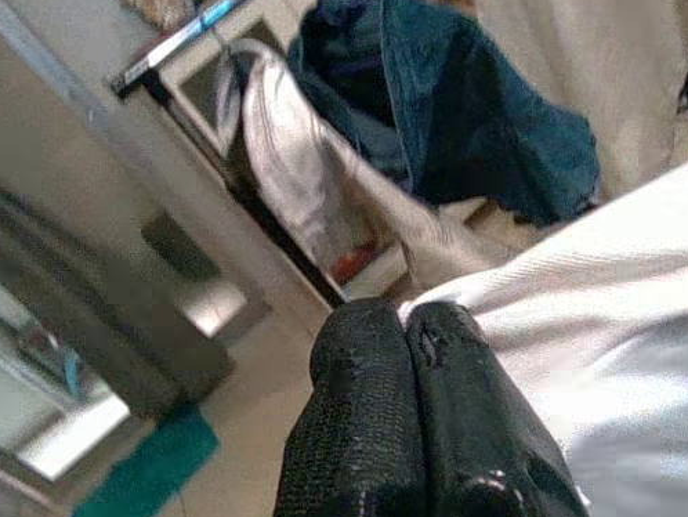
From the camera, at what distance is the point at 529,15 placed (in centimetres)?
78.4

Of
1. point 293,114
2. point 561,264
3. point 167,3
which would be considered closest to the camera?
point 561,264

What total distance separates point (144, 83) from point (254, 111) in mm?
135

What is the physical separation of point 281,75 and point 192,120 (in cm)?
12.9

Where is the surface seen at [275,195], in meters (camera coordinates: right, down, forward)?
(-0.072, -0.066, 0.601)

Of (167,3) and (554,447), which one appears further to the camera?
(167,3)

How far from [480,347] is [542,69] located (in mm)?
835

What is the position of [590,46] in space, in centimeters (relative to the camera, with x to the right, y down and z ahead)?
(34.4, -29.6, 78.5)

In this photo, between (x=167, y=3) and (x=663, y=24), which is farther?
(x=167, y=3)

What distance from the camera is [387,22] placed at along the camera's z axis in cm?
60.5

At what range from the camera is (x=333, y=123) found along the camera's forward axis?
0.730 meters

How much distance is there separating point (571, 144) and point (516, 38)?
254 mm

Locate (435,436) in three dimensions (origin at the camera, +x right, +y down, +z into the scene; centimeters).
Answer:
(1.0, 2.0, 6.1)

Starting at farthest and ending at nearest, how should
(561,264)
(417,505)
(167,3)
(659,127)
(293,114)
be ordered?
(167,3), (659,127), (293,114), (561,264), (417,505)

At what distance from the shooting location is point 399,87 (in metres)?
0.618

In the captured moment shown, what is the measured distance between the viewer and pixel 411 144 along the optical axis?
646 millimetres

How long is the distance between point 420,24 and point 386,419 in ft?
1.988

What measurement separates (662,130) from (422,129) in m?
0.431

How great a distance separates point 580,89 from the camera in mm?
811

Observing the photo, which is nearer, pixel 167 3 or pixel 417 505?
pixel 417 505

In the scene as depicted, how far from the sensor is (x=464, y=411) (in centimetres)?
6.3

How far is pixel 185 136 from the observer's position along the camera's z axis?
0.667 meters

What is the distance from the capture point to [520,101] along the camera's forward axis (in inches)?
24.05
